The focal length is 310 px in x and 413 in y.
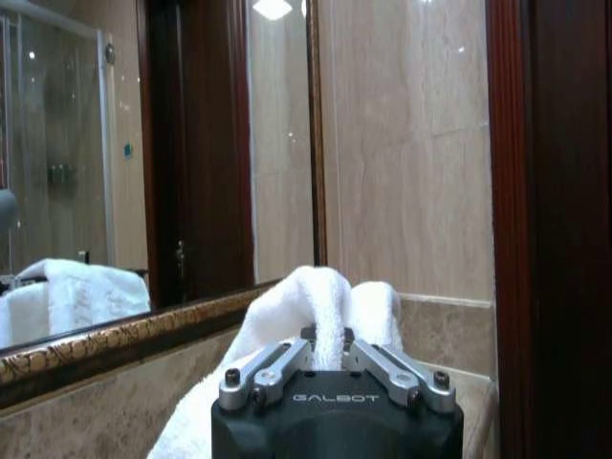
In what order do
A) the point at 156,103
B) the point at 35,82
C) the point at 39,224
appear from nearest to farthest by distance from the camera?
the point at 156,103, the point at 35,82, the point at 39,224

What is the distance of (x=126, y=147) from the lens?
1652mm

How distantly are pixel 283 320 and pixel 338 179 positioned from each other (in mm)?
701

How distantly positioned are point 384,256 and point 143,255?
1298 mm

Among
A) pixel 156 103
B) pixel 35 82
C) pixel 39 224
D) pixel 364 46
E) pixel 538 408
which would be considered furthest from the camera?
pixel 39 224

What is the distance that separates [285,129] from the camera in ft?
3.31

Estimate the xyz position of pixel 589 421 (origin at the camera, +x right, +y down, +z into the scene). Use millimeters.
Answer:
(581, 293, 647)

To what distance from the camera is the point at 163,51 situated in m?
1.55

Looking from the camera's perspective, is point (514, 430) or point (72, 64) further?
point (72, 64)

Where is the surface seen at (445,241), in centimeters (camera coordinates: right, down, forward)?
(31.0, 1.3, 71.5)

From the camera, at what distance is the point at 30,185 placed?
1976mm

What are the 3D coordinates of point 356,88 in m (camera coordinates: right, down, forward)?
(0.126, -0.300, 0.856)

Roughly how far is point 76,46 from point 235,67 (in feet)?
4.36

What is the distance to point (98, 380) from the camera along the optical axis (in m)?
0.40

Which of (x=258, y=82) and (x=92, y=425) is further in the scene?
(x=258, y=82)

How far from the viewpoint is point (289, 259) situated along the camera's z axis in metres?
0.99

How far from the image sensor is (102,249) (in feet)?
5.73

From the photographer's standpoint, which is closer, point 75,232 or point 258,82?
point 258,82

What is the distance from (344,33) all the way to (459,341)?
0.67 meters

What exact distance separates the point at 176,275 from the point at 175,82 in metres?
0.71

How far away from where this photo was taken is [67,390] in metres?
0.38

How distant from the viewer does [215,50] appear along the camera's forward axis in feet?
4.36

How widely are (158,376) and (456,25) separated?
0.80 m
